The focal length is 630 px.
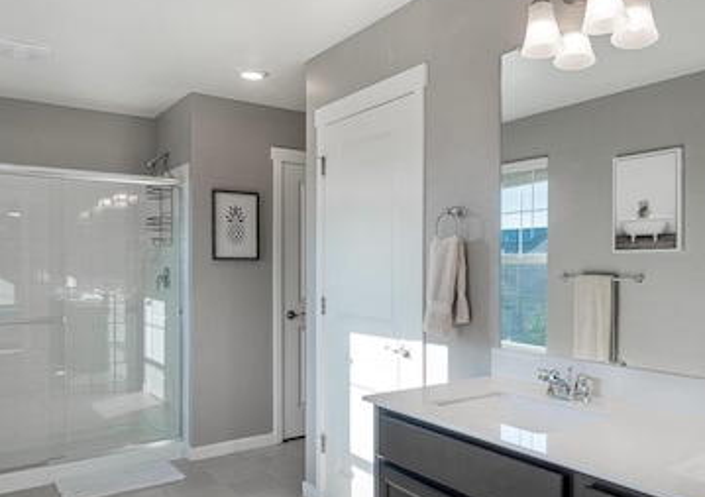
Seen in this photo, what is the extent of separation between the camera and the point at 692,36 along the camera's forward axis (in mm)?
1661

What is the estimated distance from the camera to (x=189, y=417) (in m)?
4.30

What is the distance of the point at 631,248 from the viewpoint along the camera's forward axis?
70.3 inches

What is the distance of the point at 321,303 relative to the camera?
10.9ft

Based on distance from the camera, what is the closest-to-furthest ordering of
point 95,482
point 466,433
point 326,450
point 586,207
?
point 466,433
point 586,207
point 326,450
point 95,482

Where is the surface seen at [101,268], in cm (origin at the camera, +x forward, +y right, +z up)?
(442, -159, -15)

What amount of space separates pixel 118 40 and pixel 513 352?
2502 millimetres

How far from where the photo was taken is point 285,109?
4.64 meters

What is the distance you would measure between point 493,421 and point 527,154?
3.06 ft

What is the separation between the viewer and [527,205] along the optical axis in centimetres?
211

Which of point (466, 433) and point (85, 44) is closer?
point (466, 433)

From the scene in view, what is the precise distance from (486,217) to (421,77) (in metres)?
0.71

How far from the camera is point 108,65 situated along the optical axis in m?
3.84

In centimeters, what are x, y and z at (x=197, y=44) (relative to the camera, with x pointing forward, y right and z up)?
(339, -74, 100)

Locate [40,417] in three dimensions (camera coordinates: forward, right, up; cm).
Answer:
(418, -189, -106)

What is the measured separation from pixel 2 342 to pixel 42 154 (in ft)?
4.34

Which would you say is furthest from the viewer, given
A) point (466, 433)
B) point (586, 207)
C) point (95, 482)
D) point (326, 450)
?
point (95, 482)

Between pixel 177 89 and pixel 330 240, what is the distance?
1677 millimetres

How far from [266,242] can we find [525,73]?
2.77 meters

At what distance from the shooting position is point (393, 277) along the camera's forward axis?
279 centimetres

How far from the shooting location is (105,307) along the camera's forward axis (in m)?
4.44

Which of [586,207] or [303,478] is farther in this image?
[303,478]
